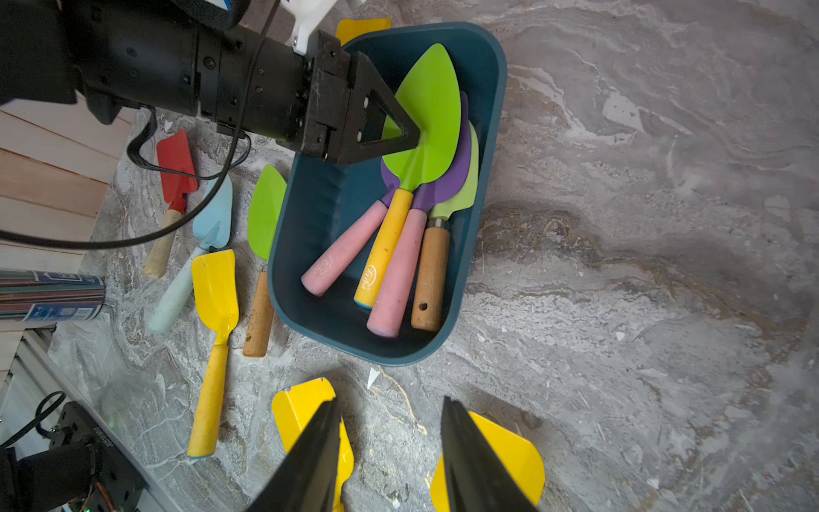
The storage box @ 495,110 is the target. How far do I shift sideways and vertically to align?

It needs 0.069m right and 0.081m up.

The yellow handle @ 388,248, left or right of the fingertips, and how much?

0.006m left, approximately.

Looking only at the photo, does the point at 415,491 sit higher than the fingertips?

No.

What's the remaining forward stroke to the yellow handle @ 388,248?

Looks like 0.158m.

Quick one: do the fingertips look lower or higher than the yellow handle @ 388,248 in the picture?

In the picture, the fingertips appear lower than the yellow handle @ 388,248.

